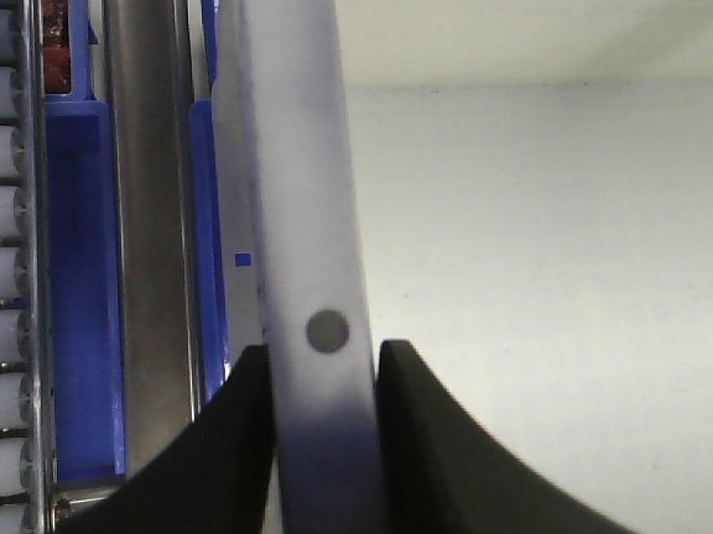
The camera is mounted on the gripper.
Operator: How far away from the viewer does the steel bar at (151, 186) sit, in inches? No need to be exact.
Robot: 13 in
